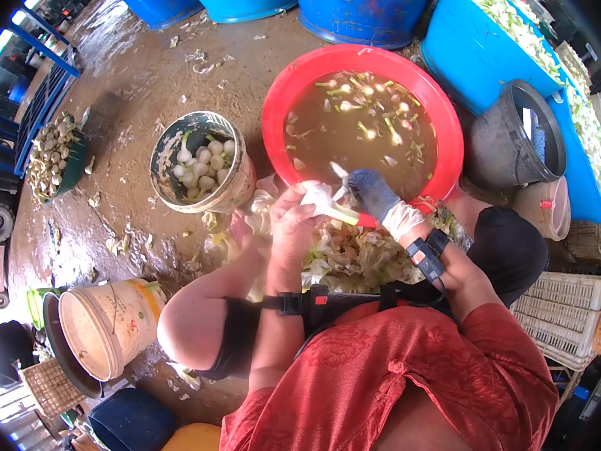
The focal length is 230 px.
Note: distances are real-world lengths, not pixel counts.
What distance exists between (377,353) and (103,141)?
4.141 ft

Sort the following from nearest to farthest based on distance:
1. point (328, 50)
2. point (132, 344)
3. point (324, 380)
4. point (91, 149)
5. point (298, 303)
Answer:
point (324, 380) < point (298, 303) < point (132, 344) < point (328, 50) < point (91, 149)

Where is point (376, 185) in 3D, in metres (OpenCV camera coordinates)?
(0.128, -0.067, 0.370)

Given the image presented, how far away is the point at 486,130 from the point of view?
46.0 cm

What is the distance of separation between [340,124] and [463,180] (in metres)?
0.473

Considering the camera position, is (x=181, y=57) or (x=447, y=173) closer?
(x=447, y=173)

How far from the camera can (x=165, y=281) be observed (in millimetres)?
700

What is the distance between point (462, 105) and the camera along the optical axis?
668mm

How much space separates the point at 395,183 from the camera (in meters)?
0.623

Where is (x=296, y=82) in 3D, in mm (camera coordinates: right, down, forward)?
(-11, -433, 601)

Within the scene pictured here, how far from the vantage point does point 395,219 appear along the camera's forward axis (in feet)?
1.203

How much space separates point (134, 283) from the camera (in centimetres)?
61.6

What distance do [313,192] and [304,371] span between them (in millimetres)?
233

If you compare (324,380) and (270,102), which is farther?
(270,102)

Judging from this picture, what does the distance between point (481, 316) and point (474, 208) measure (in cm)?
38.4

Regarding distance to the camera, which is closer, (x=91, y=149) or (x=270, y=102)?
(x=270, y=102)

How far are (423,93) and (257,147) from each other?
585 mm

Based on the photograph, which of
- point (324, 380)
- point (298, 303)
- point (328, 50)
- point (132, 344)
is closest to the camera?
point (324, 380)

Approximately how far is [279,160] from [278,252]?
0.308 m

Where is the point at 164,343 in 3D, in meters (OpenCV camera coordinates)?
(-0.204, 0.178, 0.270)

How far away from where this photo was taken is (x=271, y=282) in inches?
13.18

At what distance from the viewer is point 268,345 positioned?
0.311m

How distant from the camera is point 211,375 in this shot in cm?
30.0
